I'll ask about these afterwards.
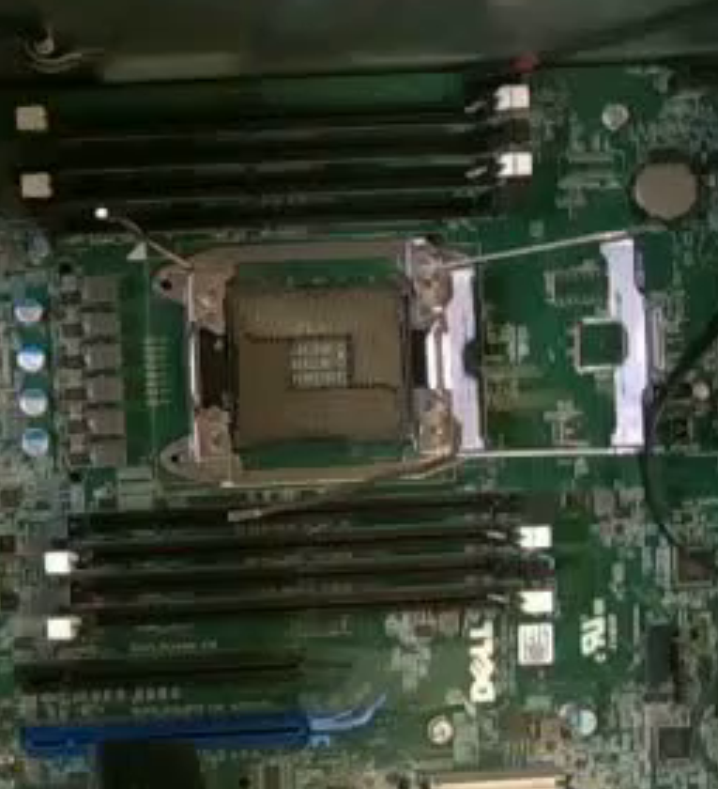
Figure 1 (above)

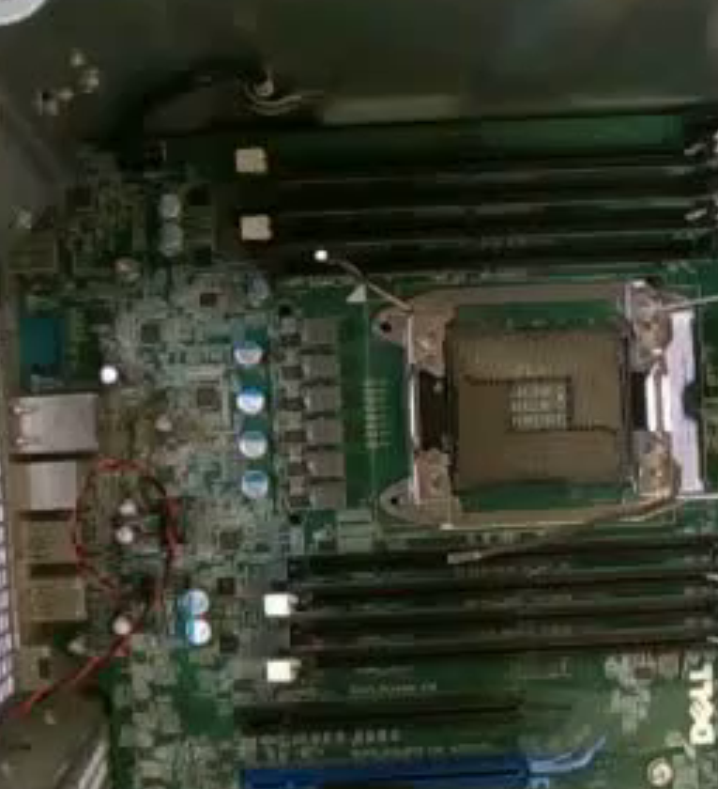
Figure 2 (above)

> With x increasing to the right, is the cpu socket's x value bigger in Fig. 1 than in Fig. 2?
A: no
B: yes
A
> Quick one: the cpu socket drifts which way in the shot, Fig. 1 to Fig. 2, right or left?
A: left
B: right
B
